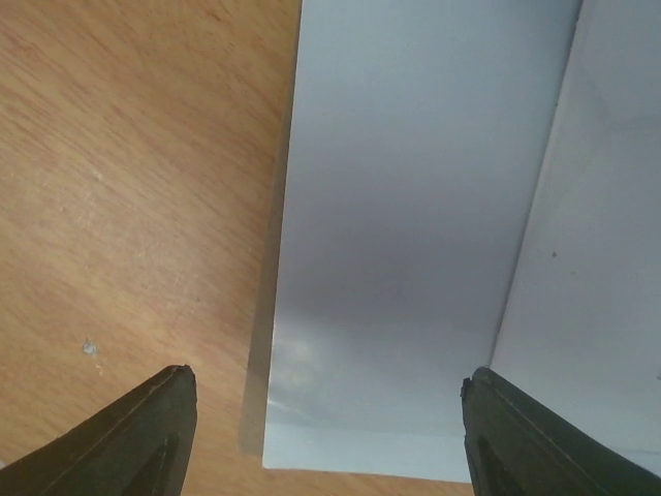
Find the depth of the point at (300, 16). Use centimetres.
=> 9.7
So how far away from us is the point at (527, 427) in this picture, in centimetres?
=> 6.5
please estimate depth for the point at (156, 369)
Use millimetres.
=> 122
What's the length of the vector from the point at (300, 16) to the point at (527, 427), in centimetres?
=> 9.9
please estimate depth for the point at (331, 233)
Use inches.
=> 4.4
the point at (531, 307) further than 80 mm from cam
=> yes
